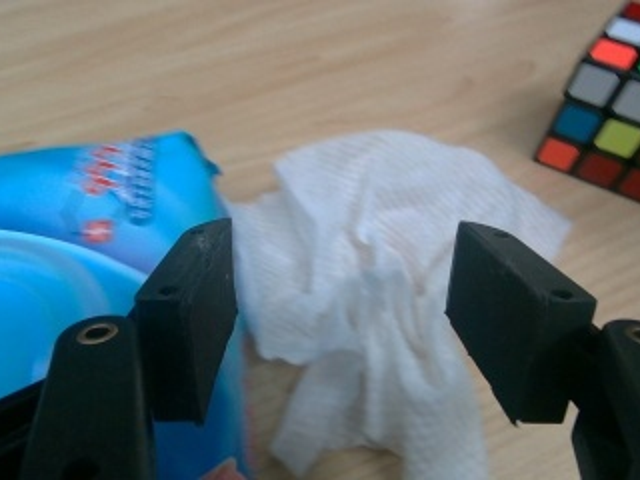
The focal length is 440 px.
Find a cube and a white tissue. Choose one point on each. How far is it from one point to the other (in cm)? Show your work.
Cube: at (639, 121), depth: about 17.7 cm
White tissue: at (343, 239), depth: about 18.8 cm
Difference across the image: about 13.1 cm
Depth difference = 18.8 - 17.7 = 1.1 cm
Total distance = sqrt(difference across the image^2 + depth difference^2) = sqrt(13.1^2 + 1.1^2) = 13.1 cm
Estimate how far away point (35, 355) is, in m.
0.102
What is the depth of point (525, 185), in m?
0.211
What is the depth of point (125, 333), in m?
0.065
